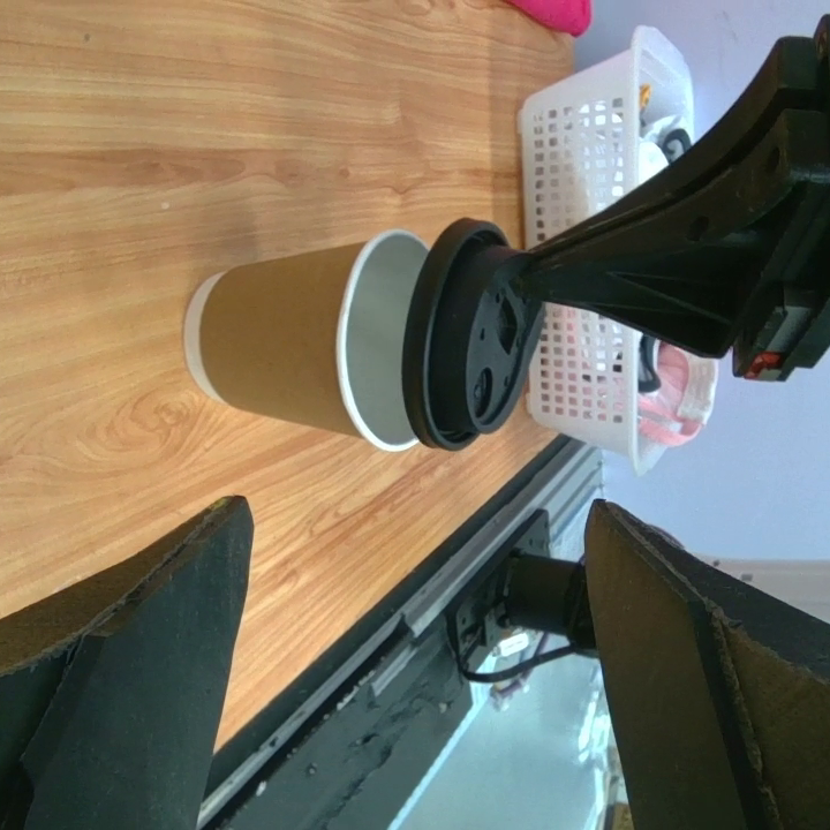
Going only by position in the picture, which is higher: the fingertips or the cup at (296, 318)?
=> the cup at (296, 318)
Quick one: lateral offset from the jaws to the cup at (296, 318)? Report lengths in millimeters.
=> 47 mm left
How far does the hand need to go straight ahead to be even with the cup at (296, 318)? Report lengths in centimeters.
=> 12.7 cm
